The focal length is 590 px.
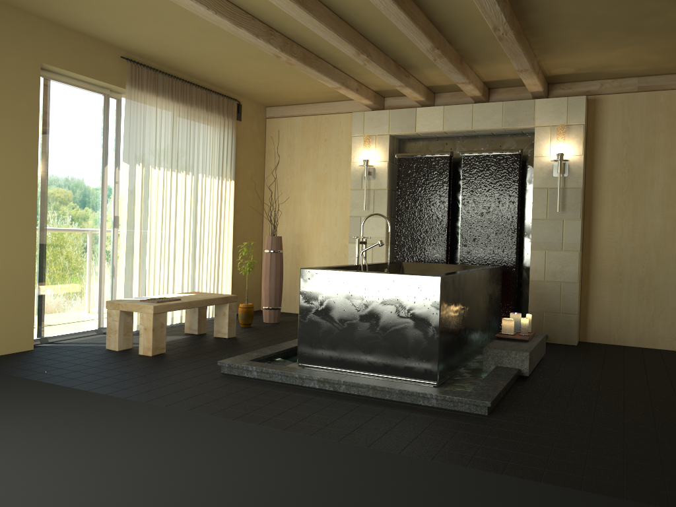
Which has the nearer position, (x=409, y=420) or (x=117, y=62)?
(x=409, y=420)

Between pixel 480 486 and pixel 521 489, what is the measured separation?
160 millimetres

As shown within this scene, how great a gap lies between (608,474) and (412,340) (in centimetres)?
159

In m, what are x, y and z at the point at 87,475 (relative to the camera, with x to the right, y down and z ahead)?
(-1.00, 0.93, 2.34)

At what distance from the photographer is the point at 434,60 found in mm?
4966

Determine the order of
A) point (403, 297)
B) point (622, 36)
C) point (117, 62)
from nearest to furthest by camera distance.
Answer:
point (403, 297), point (622, 36), point (117, 62)

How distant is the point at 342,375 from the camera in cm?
384

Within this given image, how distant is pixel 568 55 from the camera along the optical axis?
5177 mm

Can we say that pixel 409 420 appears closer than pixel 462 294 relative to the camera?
Yes

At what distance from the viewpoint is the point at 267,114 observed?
764 centimetres

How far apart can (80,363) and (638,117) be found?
5483 millimetres

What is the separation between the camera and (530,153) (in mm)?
6174

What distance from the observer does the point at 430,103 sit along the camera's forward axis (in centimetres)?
656

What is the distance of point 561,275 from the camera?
575 cm

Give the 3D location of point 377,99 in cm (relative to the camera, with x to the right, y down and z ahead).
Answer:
(45, -167, 673)

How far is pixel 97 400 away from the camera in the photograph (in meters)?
3.38

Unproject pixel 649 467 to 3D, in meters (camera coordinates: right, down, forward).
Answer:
(1.39, 1.00, 2.62)

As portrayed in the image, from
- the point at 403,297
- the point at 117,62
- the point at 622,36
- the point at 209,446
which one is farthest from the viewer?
the point at 117,62

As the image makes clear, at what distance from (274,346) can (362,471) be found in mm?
2379

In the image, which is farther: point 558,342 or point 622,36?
point 558,342

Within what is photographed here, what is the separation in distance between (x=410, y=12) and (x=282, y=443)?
9.70ft

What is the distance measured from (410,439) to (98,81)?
4.21m

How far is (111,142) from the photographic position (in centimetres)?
563
